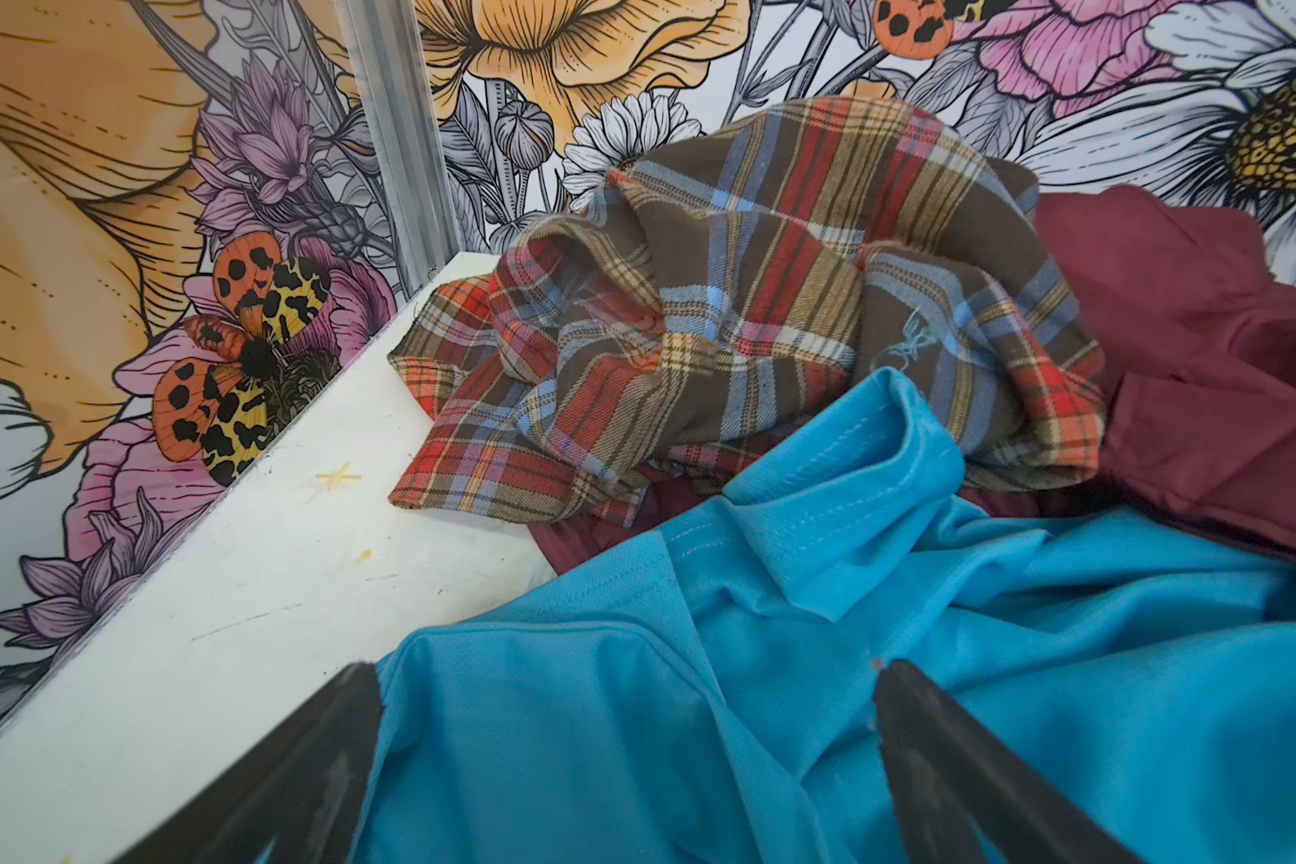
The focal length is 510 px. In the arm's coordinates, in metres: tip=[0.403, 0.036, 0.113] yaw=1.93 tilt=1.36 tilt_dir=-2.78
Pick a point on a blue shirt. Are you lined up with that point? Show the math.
Blue shirt: pixel (826, 713)
Going straight down, the gripper lands at: (623, 813)
Offset right in the image ≈ 0.063 m
Offset up in the image ≈ 0.025 m
Image right, in the arm's axes = (cos(yaw), sin(yaw)) = (cos(1.93), sin(1.93)) = (-0.352, 0.936)
Image up, in the arm's axes = (-sin(yaw), cos(yaw)) = (-0.936, -0.352)
Move = offset right * image right + offset up * image up = 0.063 * (-0.352, 0.936) + 0.025 * (-0.936, -0.352) = (-0.046, 0.050) m
New position = tip + move = (0.403, 0.036) + (-0.046, 0.050) = (0.357, 0.086) m
Length of the move = sqrt((-0.046)^2 + 0.050^2) = 0.068 m
Lined up (within 0.02 m)? 0.068 >= 0.02, so no
